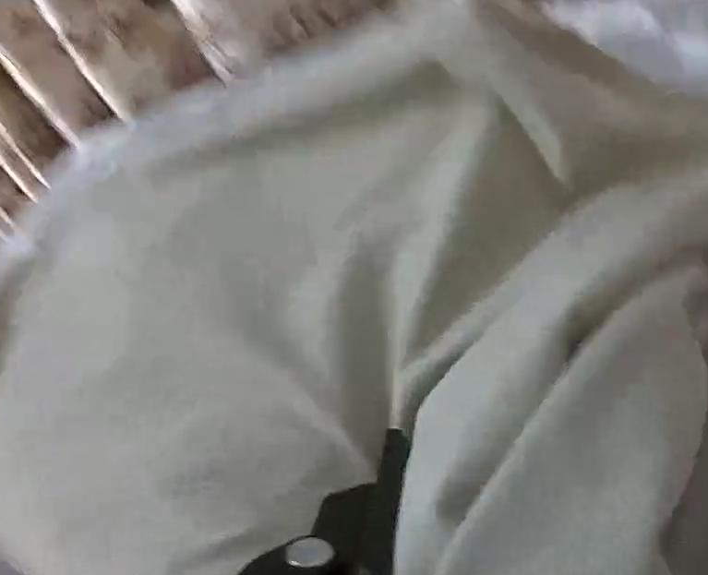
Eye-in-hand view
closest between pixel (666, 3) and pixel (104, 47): Pixel (666, 3).
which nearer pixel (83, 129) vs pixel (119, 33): Pixel (119, 33).
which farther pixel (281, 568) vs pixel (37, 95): Pixel (37, 95).
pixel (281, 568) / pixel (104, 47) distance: 72 cm.
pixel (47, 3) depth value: 57 cm.
